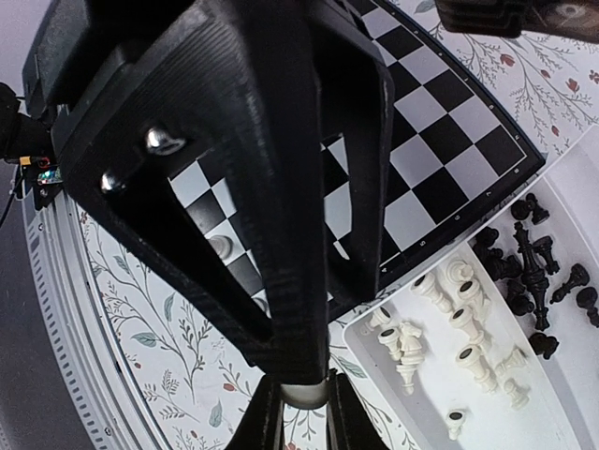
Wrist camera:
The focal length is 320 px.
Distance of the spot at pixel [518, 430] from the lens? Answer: 0.178 meters.
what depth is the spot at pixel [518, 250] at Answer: 0.198 meters.
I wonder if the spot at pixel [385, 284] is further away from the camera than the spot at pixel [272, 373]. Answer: Yes.
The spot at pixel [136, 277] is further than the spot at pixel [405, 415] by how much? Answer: 0.084 meters.
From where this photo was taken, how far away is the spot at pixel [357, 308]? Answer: 0.229 meters.
